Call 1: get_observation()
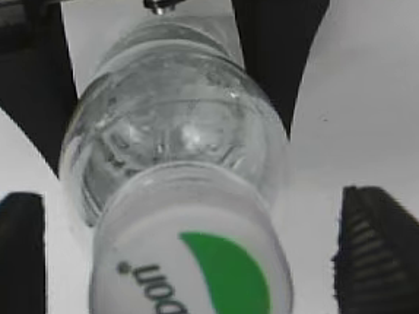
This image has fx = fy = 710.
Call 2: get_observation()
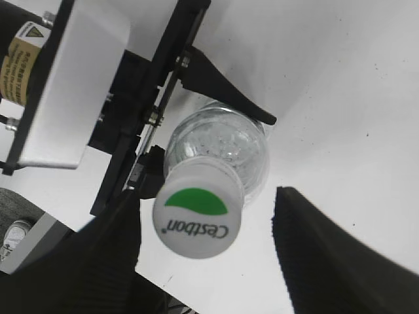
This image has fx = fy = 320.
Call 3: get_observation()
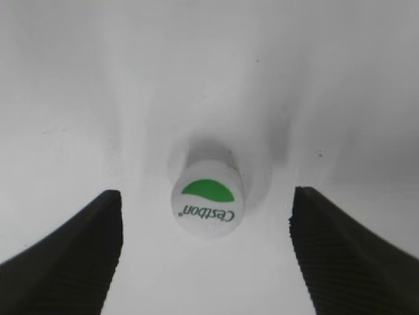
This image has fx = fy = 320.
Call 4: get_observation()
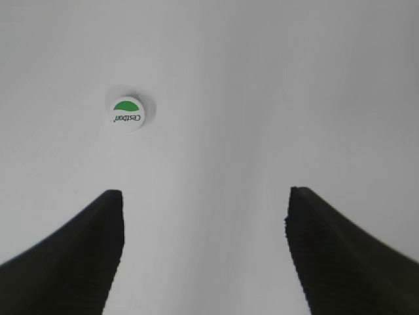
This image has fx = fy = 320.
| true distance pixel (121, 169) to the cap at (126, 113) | 0.052 m |
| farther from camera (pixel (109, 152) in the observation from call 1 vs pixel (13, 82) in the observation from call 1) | Pixel (13, 82) in the observation from call 1 |
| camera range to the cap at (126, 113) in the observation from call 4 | 0.280 m |
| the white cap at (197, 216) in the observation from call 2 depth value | 0.107 m |
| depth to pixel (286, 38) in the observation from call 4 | 0.297 m |
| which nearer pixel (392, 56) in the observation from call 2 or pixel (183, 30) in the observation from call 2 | Pixel (183, 30) in the observation from call 2 |
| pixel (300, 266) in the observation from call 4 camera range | 0.110 m |
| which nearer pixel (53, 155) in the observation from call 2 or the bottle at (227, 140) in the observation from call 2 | Pixel (53, 155) in the observation from call 2 |
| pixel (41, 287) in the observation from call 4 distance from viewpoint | 0.065 m |
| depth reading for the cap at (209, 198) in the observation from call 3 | 0.127 m |
